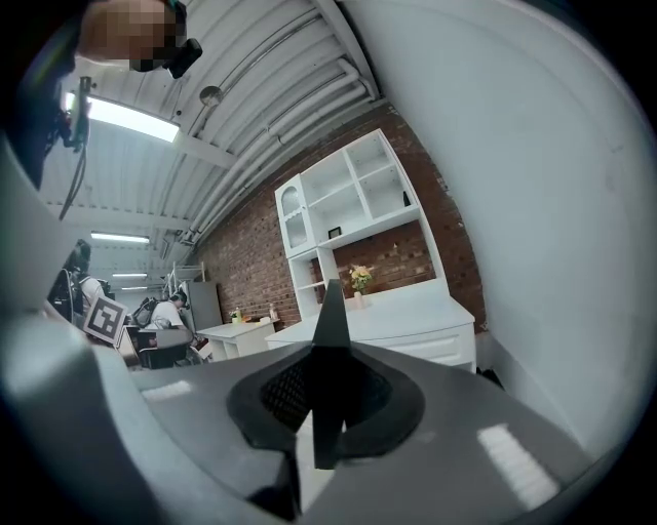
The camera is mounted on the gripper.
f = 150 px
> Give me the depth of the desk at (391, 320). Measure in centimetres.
64.1cm
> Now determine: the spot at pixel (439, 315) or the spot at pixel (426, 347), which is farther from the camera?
the spot at pixel (439, 315)
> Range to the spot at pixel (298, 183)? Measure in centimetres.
115.1cm
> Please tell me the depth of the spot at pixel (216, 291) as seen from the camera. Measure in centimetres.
231.8cm
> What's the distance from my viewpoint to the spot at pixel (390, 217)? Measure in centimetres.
83.3cm
